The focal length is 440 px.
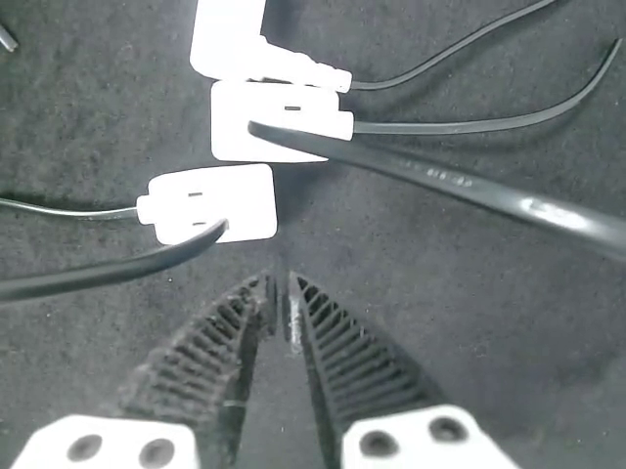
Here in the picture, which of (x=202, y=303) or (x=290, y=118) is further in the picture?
(x=202, y=303)

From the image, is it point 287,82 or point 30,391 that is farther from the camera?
point 30,391

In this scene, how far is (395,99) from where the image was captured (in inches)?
7.62

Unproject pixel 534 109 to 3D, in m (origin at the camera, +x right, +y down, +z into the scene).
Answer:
(0.101, -0.052, 0.198)

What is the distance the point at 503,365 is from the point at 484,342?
17 millimetres

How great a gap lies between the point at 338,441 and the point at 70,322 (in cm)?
17.2

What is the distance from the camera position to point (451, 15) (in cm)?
18.7

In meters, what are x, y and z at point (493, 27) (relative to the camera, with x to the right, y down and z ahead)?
(0.078, -0.084, 0.187)

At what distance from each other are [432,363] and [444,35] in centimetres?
15.4

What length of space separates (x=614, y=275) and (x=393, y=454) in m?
0.201

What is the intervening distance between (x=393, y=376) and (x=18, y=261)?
7.15 inches

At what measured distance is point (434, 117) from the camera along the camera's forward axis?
0.196 meters

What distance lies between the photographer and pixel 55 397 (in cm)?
21.4

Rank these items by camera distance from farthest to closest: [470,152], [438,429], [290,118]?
[470,152], [290,118], [438,429]

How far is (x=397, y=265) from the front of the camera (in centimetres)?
21.1

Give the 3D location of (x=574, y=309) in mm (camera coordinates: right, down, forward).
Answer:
(133, 41, 222)

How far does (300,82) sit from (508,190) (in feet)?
0.391

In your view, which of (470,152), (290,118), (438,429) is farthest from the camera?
(470,152)

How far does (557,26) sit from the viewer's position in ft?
0.626

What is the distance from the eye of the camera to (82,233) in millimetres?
197

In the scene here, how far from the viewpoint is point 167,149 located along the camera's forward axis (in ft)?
0.626

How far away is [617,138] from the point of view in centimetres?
20.4

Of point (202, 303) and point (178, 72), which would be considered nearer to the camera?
point (178, 72)
